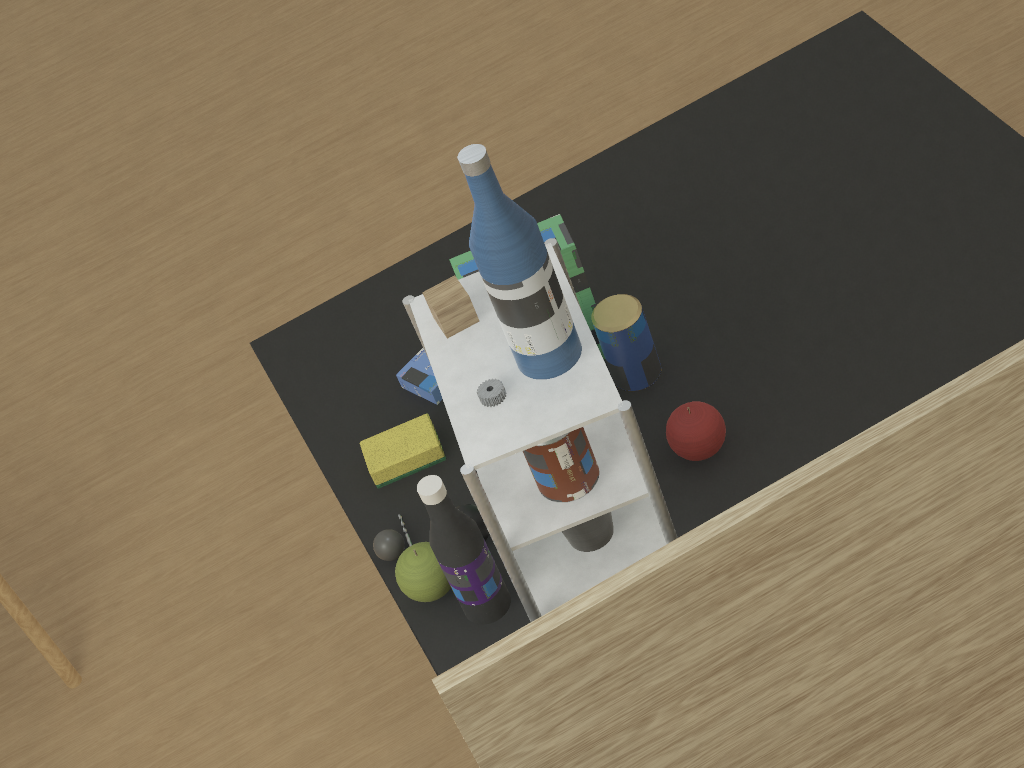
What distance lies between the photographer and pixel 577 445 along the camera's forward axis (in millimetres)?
2080

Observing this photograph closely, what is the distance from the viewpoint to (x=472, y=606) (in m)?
2.219

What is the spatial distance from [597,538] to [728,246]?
1.750 feet

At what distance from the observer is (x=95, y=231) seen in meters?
4.098

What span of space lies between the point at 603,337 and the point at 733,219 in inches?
13.79

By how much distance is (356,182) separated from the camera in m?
3.955

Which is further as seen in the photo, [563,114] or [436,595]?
[563,114]

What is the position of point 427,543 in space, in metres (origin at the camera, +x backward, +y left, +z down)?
(-2.273, 0.103, 0.195)

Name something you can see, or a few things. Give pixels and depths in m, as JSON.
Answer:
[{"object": "gear", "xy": [491, 392], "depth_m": 2.058}, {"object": "can", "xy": [626, 342], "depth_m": 2.364}]

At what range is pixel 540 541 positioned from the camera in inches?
90.50

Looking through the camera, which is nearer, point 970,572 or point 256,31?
point 970,572

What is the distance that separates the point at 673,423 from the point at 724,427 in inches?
2.52

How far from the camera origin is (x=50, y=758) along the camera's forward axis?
3.123m

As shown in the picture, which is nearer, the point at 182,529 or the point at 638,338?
the point at 638,338

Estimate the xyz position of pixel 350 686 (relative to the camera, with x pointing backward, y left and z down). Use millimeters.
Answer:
(-3049, 265, 495)

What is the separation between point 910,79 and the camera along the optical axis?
8.858 feet

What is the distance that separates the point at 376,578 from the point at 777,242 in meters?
1.023

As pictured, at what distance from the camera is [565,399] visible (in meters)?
2.038
